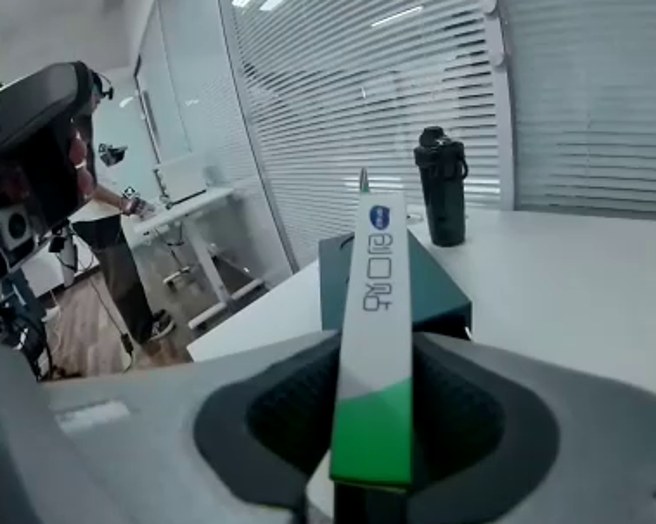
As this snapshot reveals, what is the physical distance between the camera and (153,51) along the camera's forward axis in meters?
1.72

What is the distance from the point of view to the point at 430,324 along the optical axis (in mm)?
246

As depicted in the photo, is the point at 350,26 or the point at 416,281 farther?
the point at 350,26

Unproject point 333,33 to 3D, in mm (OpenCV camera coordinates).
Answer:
(-7, -653, 576)

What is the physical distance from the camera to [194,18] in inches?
40.22

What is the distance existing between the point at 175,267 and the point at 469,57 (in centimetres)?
307.3

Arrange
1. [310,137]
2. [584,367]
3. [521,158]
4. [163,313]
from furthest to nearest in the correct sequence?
[163,313]
[310,137]
[521,158]
[584,367]

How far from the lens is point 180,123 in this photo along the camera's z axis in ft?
6.05

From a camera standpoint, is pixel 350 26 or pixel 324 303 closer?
pixel 324 303

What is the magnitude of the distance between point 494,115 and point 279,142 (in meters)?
0.85

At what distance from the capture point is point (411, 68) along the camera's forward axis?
1.620 feet

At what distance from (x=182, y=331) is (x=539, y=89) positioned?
2.20 m

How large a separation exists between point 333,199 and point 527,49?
2.559ft

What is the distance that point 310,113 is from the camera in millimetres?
816

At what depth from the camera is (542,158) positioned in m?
0.40

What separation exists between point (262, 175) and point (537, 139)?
1.16m

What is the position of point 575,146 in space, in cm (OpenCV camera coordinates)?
(48.6, -20.6, 34.0)

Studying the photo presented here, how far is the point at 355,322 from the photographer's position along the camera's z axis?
3.89 inches

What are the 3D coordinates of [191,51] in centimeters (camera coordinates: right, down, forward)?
(-90.4, -122.7, 120.7)

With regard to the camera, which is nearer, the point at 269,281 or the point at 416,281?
the point at 416,281

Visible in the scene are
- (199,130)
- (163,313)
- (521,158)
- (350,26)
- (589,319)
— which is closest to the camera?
(589,319)

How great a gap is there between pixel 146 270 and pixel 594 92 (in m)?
3.69

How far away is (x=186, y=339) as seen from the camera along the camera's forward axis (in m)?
1.71
